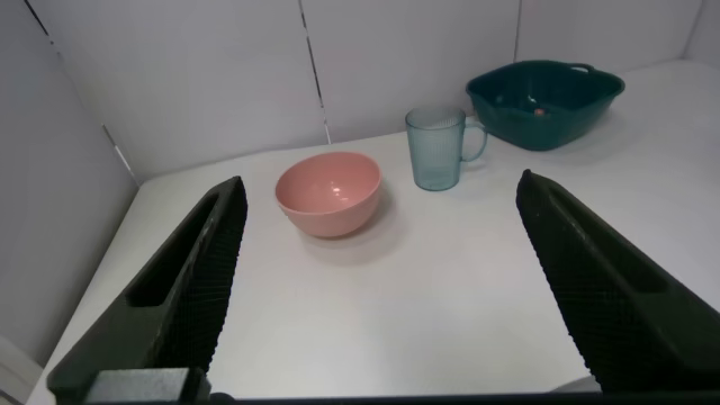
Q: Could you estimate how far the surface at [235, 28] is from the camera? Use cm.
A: Around 62 centimeters.
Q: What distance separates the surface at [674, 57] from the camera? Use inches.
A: Looks like 31 inches.
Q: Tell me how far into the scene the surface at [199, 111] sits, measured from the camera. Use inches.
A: I'd say 27 inches.
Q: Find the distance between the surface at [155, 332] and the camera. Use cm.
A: Somewhere near 7 centimeters.
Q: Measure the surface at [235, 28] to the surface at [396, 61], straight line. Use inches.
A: 12 inches
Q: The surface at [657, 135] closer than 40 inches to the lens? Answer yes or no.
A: yes
